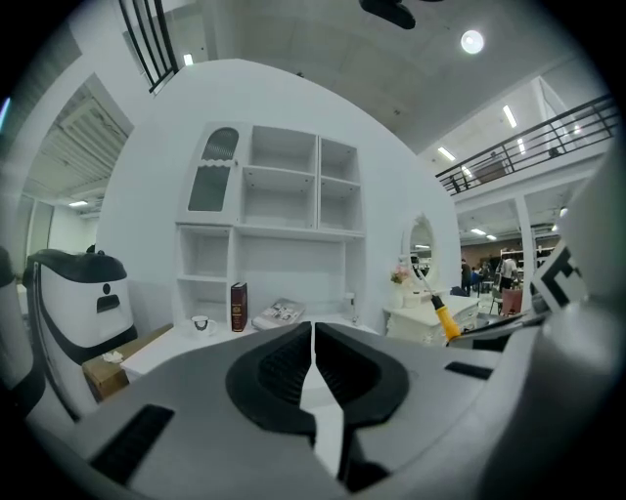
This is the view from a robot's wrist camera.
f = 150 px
Query: Find the distance between the spot at (x=397, y=126) and the camera. Reply in plain English.
Result: I'd say 425.9 centimetres.
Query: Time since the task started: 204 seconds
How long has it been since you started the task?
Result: 204 seconds
Query: Quick one: depth of the spot at (x=362, y=319)? Reply in plain English.
Result: 78.8 centimetres from the camera.
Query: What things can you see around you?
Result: I can see a white shelf unit and desk, a book, a cup, a dressing table with a mirror, a railing, and some people in the background.
Query: Which has more distance from the camera: the spot at (x=375, y=147) or the spot at (x=433, y=199)? Reply in plain English.
Result: I think the spot at (x=433, y=199).
Query: Does the point @ (x=437, y=309) fall at a range of less than 30 centimetres from the camera? Reply YES or NO.
Result: YES.
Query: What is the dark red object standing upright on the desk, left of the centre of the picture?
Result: A thick book
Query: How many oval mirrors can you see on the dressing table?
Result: There is one oval mirror.
